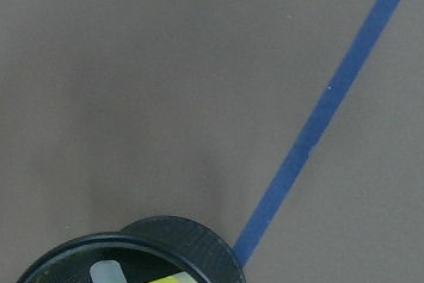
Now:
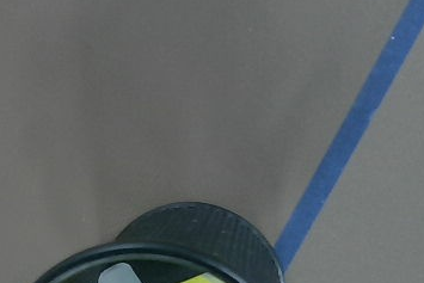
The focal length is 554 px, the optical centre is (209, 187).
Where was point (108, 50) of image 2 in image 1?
[99, 89]
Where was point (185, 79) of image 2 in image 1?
[160, 115]
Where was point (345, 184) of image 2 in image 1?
[288, 207]
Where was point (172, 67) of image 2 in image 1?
[150, 105]
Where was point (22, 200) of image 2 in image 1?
[22, 209]
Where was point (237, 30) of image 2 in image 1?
[203, 77]
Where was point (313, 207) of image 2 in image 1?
[261, 224]
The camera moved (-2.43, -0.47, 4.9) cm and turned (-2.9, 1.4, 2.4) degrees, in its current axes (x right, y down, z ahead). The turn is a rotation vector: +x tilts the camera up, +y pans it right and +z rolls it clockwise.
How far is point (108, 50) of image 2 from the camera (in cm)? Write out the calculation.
Same point in image 1: (99, 89)
Lens distortion: small
Corrected for the turn = (99, 89) rotated by (2.9, -1.4, -2.4) degrees = (79, 64)
Disparity in x = 79 − 108 = -29 px
Pixels from centre = 79 − 209 = -130 px
Depth = (focal length × move right − pixels from centre × move ahead) ÷ disparity = (554 × (-2.43) − (-130) × 4.9) ÷ (-29) = (-1346.22 − (-637)) ÷ (-29) = -709.22 ÷ (-29) = 24.5 cm
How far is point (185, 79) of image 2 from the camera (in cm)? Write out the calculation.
Same point in image 1: (160, 115)
Lens distortion: small
Corrected for the turn = (160, 115) rotated by (2.9, -1.4, -2.4) degrees = (142, 88)
Disparity in x = 142 − 185 = -43 px
Pixels from centre = 142 − 209 = -67 px
Depth = (focal length × move right − pixels from centre × move ahead) ÷ disparity = (554 × (-2.43) − (-67) × 4.9) ÷ (-43) = (-1346.22 − (-328.3)) ÷ (-43) = -1017.92 ÷ (-43) = 23.7 cm
